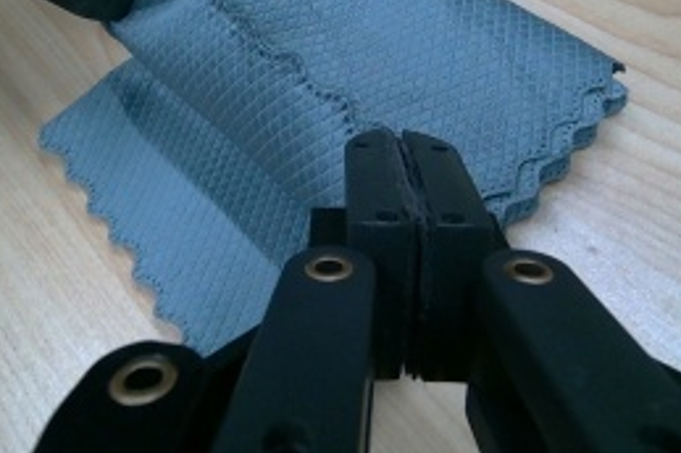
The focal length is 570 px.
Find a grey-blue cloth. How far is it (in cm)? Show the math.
Pixel: (327, 38)
Edges: (89, 195), (522, 8)
Apparent size = √((522 − 89)² + (195 − 8)²) = 472 px
Physical size ≈ 12.8 cm
Depth = focal length × physical size ÷ apparent size = 570 × 12.8 ÷ 472 = 15.5 cm
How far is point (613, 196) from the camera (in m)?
0.142
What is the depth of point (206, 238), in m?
0.141
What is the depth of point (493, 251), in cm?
7.6
